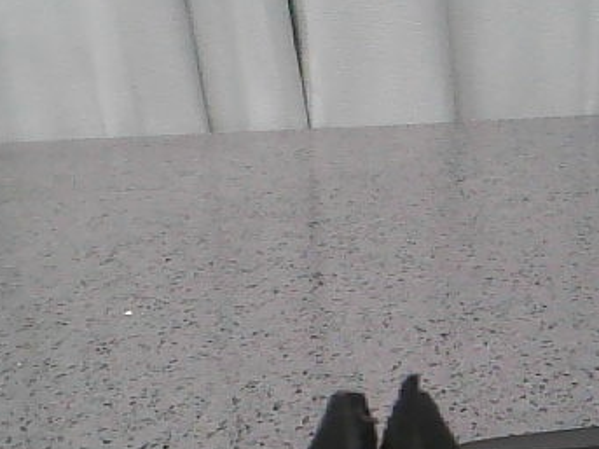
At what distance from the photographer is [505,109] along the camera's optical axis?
60.8cm

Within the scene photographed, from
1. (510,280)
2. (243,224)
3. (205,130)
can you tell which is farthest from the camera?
(205,130)

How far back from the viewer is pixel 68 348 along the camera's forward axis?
0.35 m

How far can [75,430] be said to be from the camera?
11.70 inches

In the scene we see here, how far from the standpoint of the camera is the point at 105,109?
629 mm

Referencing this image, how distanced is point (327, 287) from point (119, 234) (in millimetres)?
135

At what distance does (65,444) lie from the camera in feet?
0.95

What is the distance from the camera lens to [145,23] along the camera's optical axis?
60.0 centimetres

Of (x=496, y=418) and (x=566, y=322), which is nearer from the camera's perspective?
(x=496, y=418)

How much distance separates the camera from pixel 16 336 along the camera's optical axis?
0.36m

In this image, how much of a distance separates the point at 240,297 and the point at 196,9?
11.46 inches

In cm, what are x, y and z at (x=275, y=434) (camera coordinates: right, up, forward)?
(-0.8, -6.8, 28.2)

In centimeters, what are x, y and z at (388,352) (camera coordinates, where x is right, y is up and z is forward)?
(3.3, -4.8, 32.2)

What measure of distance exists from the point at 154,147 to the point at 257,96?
0.08 metres

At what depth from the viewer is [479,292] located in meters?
0.36

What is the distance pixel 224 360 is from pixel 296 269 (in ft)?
0.26

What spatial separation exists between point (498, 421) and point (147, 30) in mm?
416

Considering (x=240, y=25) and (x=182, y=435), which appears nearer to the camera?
(x=182, y=435)

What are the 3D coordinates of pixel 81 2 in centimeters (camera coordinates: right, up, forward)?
(-14.8, 15.1, 60.4)

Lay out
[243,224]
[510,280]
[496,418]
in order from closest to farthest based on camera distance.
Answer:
[496,418] < [510,280] < [243,224]

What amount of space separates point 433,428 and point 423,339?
0.755 feet

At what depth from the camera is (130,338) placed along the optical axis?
0.35 m

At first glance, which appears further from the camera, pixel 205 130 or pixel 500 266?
pixel 205 130
